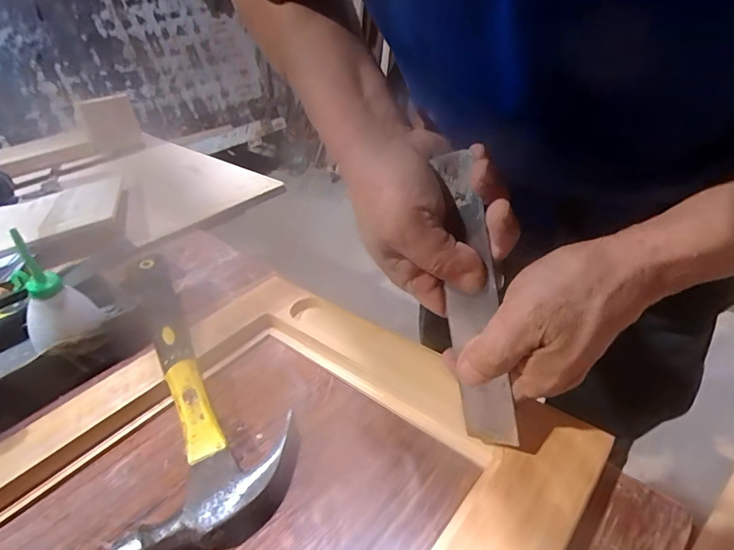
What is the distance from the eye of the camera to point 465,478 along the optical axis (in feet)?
0.949

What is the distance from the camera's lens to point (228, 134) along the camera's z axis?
2560 millimetres

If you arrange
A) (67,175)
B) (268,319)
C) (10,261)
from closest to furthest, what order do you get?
(268,319)
(10,261)
(67,175)

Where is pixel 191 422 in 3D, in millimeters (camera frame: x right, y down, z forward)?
(-129, 108, 316)

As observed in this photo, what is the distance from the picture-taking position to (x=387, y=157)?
25.1 centimetres

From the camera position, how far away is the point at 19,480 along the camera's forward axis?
11.86 inches

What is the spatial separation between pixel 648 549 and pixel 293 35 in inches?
15.42

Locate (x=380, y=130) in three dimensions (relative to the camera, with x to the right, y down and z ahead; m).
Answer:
(0.008, -0.092, 0.275)

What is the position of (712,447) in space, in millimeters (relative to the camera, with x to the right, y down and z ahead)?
(867, 433, 1084)

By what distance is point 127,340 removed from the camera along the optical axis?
42.3 centimetres

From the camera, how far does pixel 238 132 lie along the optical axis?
8.669ft

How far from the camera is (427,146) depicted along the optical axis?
0.270m

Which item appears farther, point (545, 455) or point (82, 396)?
point (82, 396)

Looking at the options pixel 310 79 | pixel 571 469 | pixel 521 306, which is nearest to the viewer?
pixel 521 306

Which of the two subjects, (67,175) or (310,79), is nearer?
(310,79)

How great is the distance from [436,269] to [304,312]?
8.78 inches

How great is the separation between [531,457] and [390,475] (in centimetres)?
9.3

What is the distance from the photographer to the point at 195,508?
0.868ft

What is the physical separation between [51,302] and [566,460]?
0.423 m

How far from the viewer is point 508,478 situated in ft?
0.866

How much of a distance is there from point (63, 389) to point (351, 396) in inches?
10.21

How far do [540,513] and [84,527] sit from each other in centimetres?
28.9
